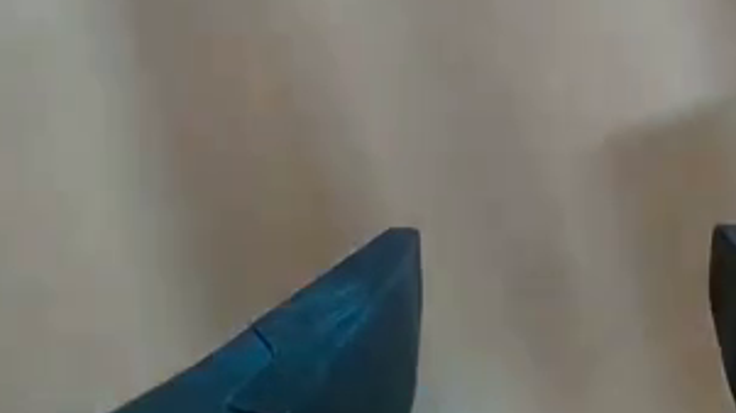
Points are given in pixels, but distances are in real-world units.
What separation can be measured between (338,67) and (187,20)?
0.034m

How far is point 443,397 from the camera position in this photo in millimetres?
181

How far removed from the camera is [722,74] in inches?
6.90

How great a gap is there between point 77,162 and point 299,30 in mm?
55

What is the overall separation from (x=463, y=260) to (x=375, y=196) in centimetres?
2.4

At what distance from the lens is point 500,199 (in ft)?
0.587

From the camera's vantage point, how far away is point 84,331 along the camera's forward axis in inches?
7.25

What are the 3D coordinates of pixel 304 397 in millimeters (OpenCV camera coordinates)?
(-5, 15, 65)

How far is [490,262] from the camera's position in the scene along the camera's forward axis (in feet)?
0.590

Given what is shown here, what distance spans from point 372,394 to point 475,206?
10.2 cm

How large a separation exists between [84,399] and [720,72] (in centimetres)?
15.8

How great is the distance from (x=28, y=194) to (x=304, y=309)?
0.122m

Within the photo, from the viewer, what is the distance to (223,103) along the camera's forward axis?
181 mm

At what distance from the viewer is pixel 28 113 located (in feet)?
0.600

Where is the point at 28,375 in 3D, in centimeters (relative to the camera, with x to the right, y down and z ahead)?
(-7.0, 3.5, 18.5)

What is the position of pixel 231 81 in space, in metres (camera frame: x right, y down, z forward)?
(-0.029, -0.028, 0.181)

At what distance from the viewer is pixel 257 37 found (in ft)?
0.590

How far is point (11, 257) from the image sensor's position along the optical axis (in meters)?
0.184
